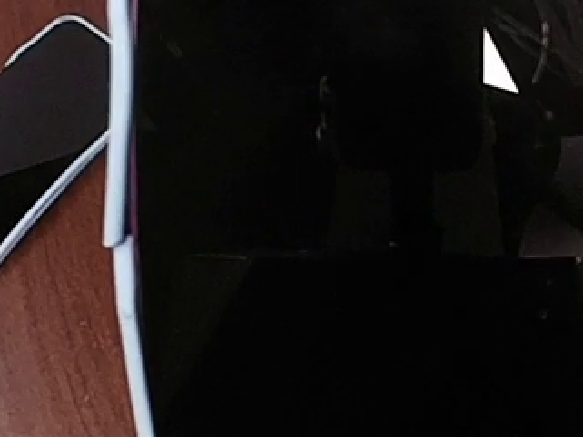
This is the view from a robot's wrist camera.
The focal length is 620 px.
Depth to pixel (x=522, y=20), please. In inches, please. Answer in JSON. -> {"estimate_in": 2.6}
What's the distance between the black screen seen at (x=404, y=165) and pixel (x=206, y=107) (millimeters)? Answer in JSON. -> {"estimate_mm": 25}
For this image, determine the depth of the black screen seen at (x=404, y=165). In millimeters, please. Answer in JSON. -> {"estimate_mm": 72}
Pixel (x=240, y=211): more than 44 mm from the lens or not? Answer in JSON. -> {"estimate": true}
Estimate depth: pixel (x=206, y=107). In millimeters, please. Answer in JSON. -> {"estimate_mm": 74}
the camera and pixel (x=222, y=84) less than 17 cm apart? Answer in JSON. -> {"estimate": true}
